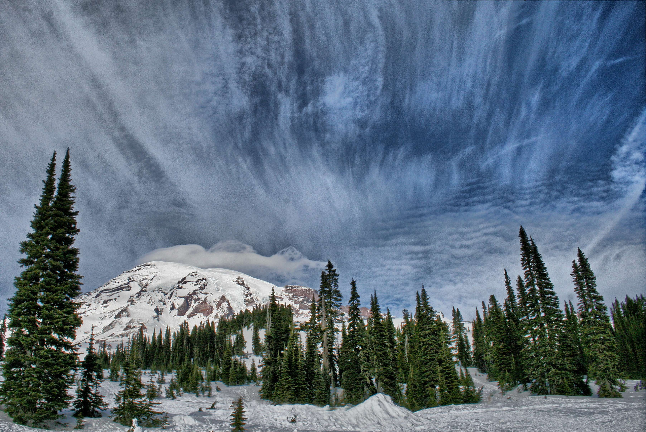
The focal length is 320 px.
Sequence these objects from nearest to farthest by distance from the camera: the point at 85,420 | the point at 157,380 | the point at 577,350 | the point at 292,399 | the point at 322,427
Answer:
the point at 85,420 → the point at 322,427 → the point at 292,399 → the point at 577,350 → the point at 157,380

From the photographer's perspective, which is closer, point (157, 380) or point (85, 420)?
point (85, 420)

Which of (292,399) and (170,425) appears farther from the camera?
(292,399)

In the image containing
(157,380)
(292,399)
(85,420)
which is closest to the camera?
(85,420)

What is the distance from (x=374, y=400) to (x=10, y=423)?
23078 mm

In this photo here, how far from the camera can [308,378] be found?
3981 centimetres

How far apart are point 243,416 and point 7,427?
16.6 meters

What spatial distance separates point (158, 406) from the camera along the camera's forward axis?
33875 millimetres

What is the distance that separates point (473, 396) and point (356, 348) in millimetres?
13381

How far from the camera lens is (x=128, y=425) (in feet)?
64.3

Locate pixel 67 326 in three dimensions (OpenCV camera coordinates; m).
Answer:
(-16.15, 6.97, 20.16)

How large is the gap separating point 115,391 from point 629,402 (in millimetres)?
65047

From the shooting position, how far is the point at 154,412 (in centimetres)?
2177

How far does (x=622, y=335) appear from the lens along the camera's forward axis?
7394cm

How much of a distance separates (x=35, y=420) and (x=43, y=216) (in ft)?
39.6

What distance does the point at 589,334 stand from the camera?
37344 millimetres

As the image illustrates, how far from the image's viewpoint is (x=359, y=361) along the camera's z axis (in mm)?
37000

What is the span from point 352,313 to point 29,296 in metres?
31.9

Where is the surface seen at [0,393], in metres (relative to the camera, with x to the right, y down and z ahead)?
(-17.85, 9.81, 17.67)

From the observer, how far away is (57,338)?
2009 centimetres

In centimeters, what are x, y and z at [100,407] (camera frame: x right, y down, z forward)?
(-1597, 1378, 2294)

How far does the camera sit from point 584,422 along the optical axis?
733 inches
